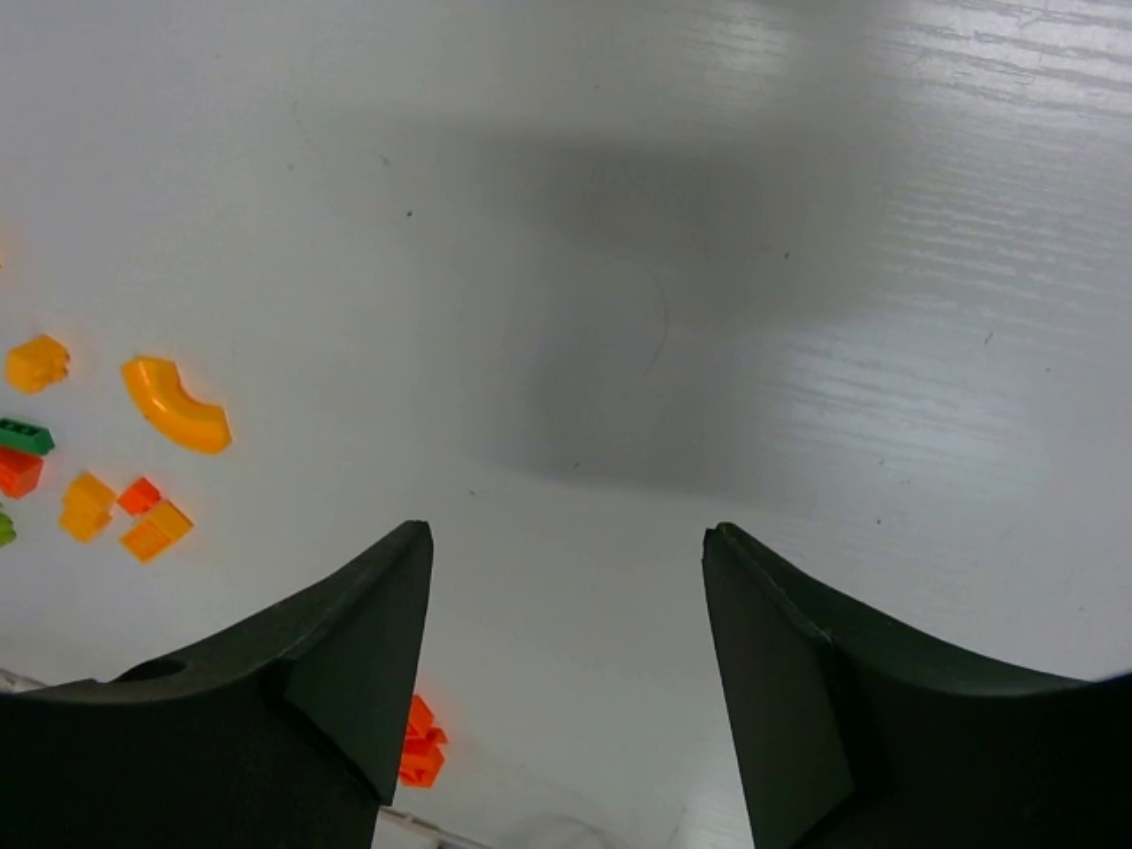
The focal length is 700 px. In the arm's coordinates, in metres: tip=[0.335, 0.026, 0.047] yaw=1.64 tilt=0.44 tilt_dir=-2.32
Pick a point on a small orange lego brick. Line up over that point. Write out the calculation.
Small orange lego brick: at (38, 363)
Going straight down, the gripper lands at: (634, 397)
Offset right in the picture ≈ -0.220 m
Offset up in the picture ≈ -0.014 m (as if seen from straight overhead; perspective puts the point's pixel above the landing spot)
Picture right, in the arm's axes = (cos(yaw), sin(yaw)) = (cos(1.64), sin(1.64)) = (-0.069, 0.998)
Picture up, in the arm's axes = (-sin(yaw), cos(yaw)) = (-0.998, -0.069)
Move = offset right × picture right + offset up × picture up = -0.220 × (-0.069, 0.998) + (-0.014) × (-0.998, -0.069) = (0.029, -0.219) m
New position = tip + move = (0.335, 0.026) + (0.029, -0.219) = (0.364, -0.193) m
Distance to move = √(0.029² + (-0.219)²) = 0.221 m
Lined up already (within 0.02 m)? 0.221 ≥ 0.02, so no
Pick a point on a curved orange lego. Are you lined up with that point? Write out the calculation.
Curved orange lego: at (190, 423)
Going straight down, the gripper lands at: (634, 397)
Offset right in the picture ≈ -0.162 m
Offset up in the picture ≈ -0.032 m
Picture right, in the arm's axes = (cos(yaw), sin(yaw)) = (cos(1.64), sin(1.64)) = (-0.069, 0.998)
Picture up, in the arm's axes = (-sin(yaw), cos(yaw)) = (-0.998, -0.069)
Move = offset right × picture right + offset up × picture up = -0.162 × (-0.069, 0.998) + (-0.032) × (-0.998, -0.069) = (0.043, -0.159) m
New position = tip + move = (0.335, 0.026) + (0.043, -0.159) = (0.378, -0.133) m
Distance to move = √(0.043² + (-0.159)²) = 0.165 m
Lined up (within 0.02 m)? 0.165 ≥ 0.02, so no
